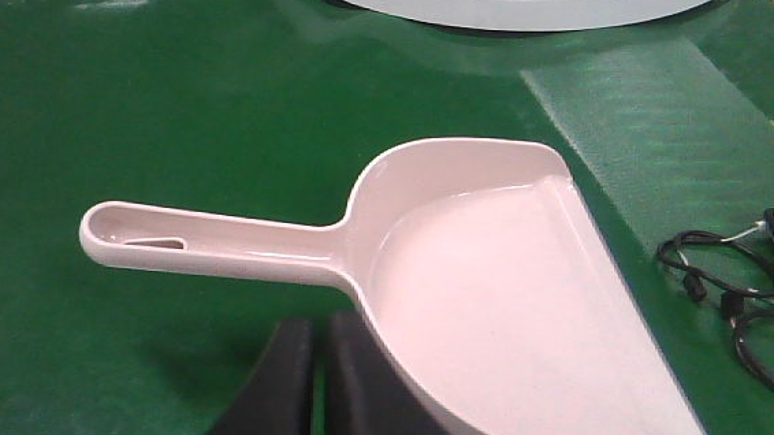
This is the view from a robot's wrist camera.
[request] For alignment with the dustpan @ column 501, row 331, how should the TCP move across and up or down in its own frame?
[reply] right by 10.3 cm / down by 13.2 cm
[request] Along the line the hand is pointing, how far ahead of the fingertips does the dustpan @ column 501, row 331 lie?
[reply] around 20.7 cm
